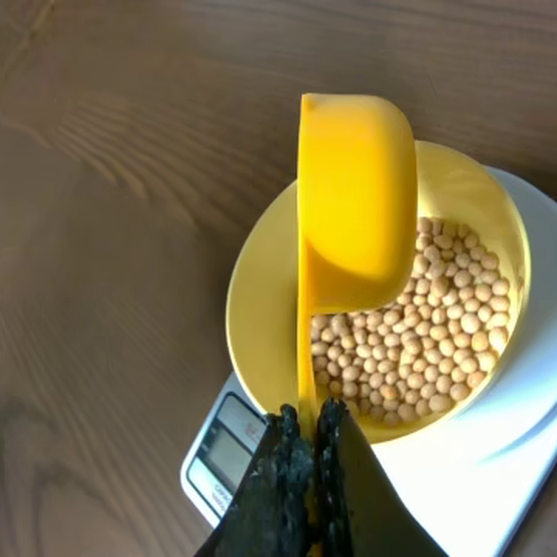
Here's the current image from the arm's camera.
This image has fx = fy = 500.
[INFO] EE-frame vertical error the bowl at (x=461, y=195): up 2.0 centimeters
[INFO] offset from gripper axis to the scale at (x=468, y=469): right 6.6 centimeters, then down 7.9 centimeters
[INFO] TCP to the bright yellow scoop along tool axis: 4.0 centimeters
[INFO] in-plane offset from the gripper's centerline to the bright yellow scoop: right 1.4 centimeters, then up 4.3 centimeters
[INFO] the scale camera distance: 19.5 centimeters
